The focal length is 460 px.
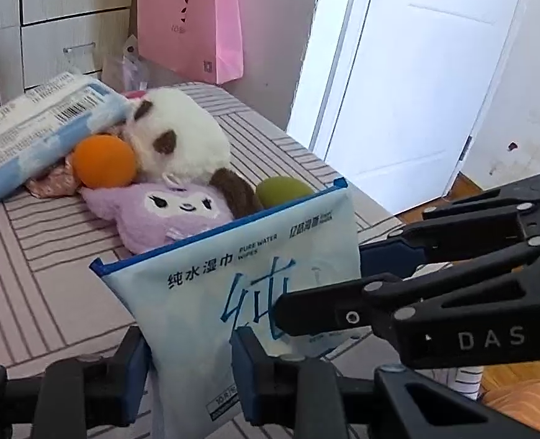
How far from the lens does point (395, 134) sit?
1.249 meters

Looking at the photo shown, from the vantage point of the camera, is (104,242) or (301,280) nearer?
(301,280)

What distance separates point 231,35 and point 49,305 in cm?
81.8

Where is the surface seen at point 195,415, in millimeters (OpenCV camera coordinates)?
(-25, 71, 156)

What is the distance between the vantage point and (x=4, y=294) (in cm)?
23.8

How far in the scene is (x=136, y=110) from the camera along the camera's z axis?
0.311m

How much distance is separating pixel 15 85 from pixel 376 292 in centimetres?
122.0

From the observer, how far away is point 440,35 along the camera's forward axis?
1103 millimetres

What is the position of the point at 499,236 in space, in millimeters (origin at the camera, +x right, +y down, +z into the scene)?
(102, 7, 187)

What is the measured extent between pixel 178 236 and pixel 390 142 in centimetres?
109.0

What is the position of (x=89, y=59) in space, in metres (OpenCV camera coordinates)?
(-0.508, -0.469, 1.215)

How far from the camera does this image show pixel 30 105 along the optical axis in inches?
13.00

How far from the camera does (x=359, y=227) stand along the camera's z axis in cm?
37.5

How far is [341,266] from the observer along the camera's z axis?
8.28 inches

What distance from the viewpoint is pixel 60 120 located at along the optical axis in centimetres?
31.3

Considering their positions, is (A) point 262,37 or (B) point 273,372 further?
(A) point 262,37

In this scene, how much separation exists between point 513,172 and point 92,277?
1664 mm

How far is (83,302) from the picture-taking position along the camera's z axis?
0.250 metres

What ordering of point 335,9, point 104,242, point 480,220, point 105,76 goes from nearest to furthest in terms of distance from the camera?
point 480,220, point 104,242, point 335,9, point 105,76

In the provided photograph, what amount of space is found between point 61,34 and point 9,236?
3.424ft

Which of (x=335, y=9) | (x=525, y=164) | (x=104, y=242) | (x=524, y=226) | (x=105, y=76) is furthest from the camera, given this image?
(x=525, y=164)

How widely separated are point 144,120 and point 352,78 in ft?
2.536
